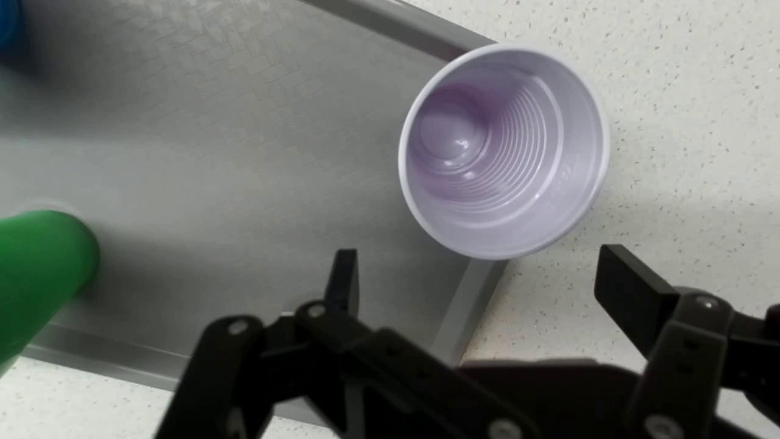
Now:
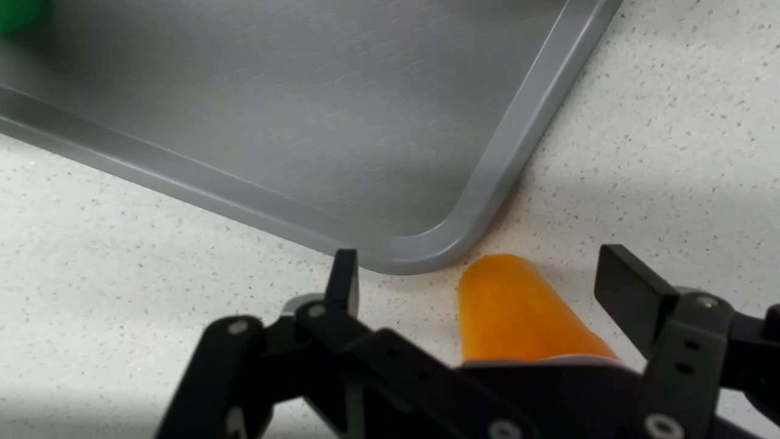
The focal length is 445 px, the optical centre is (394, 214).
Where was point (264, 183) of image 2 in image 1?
hidden
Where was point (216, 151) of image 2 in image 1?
hidden
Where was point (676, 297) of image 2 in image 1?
on the gripper
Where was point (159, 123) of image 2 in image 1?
[182, 339]
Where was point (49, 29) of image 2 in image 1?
[98, 283]
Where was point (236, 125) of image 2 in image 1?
hidden
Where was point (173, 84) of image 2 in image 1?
[194, 311]
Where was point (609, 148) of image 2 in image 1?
[529, 321]
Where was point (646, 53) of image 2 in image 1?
[545, 258]
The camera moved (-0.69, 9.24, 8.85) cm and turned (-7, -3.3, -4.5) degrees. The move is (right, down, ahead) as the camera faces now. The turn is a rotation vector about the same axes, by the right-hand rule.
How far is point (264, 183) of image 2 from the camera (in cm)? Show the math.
Same point in image 1: hidden, so can't triangulate
Estimated depth ≈ 27.4 cm
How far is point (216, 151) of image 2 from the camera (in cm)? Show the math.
Same point in image 1: hidden, so can't triangulate
Estimated depth ≈ 26.6 cm
